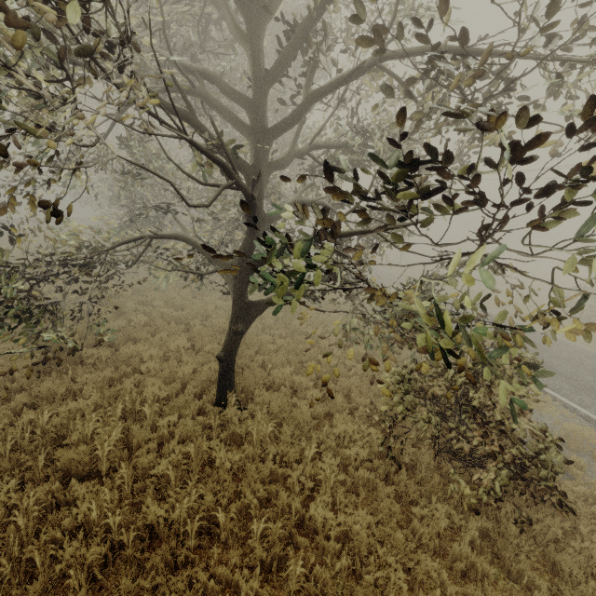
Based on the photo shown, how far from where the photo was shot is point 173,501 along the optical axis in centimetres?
440

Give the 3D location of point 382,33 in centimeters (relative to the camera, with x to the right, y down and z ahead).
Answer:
(96, -301, 339)

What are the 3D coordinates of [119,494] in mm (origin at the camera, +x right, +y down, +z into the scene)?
(-2777, 3053, 4641)

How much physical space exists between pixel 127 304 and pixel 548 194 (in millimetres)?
13903

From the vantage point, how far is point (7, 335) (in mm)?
5531

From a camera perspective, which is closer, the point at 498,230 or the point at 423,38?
the point at 498,230

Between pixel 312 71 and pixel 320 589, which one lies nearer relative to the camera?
pixel 320 589

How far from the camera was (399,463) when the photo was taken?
6242 millimetres

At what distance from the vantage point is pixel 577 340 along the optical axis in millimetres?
16812

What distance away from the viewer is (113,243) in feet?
23.8

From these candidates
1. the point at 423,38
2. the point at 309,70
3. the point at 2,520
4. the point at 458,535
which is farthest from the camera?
the point at 309,70

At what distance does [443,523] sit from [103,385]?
7564 mm

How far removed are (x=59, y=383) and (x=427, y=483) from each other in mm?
8067

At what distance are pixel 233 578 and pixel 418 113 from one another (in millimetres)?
6773

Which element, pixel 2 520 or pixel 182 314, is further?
pixel 182 314

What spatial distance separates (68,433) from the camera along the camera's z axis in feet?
18.6

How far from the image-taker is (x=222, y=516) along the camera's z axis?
14.4 ft

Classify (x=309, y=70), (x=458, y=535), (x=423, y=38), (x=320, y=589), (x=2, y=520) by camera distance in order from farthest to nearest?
(x=309, y=70), (x=458, y=535), (x=2, y=520), (x=320, y=589), (x=423, y=38)

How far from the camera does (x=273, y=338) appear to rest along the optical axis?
11461 millimetres

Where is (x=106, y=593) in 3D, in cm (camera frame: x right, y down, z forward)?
(-240, 371, 374)

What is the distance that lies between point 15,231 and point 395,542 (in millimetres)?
6090

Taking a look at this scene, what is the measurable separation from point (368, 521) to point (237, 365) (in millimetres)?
5592

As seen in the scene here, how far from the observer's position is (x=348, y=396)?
28.2 ft
